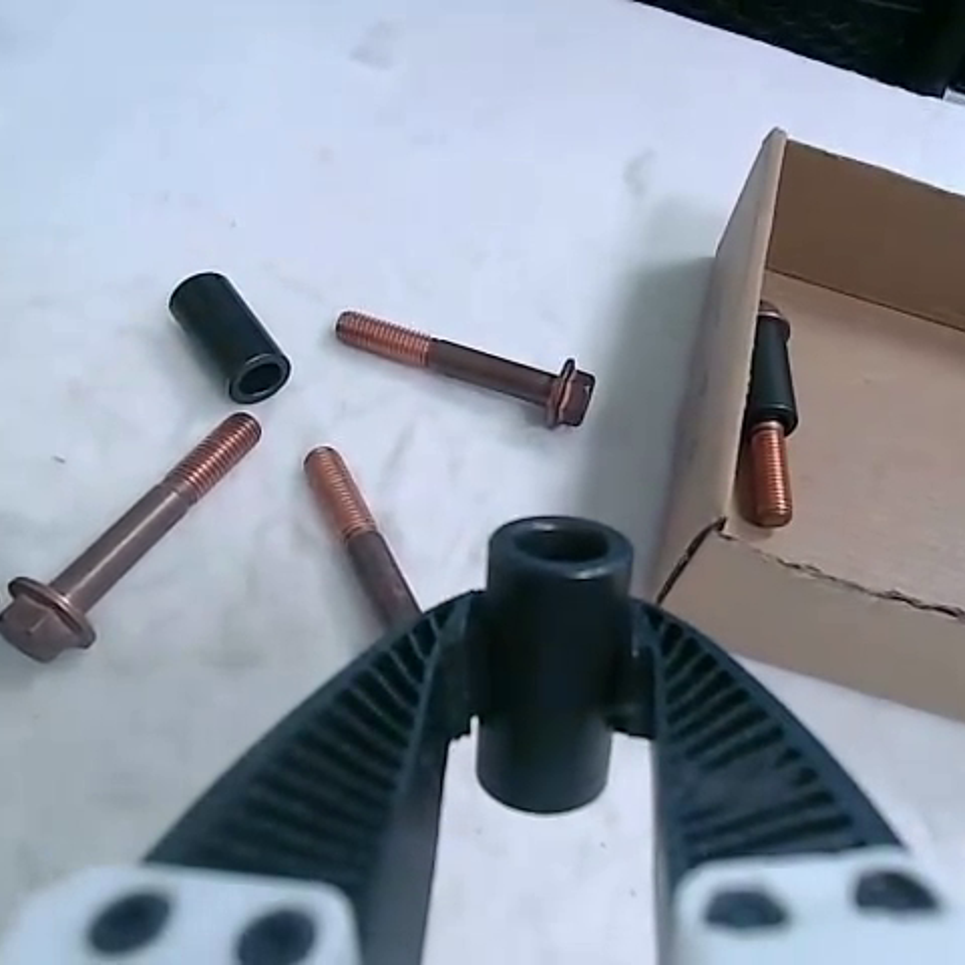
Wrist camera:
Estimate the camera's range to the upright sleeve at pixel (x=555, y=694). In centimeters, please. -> around 12.1 cm
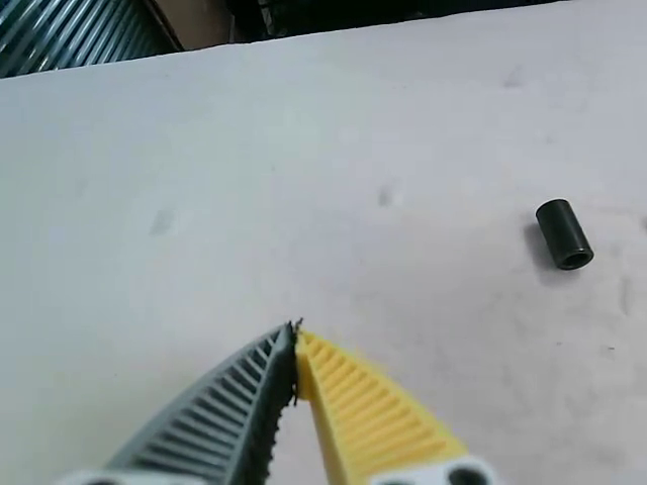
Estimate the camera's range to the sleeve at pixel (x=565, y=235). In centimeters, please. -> around 23.0 cm
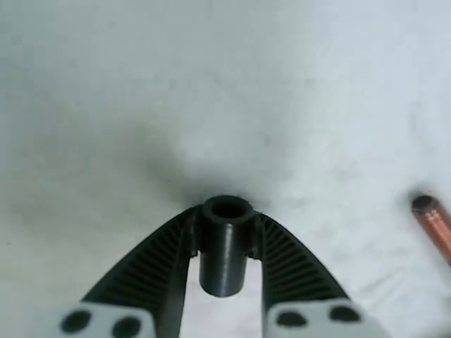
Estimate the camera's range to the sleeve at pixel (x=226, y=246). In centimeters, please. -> around 11.9 cm
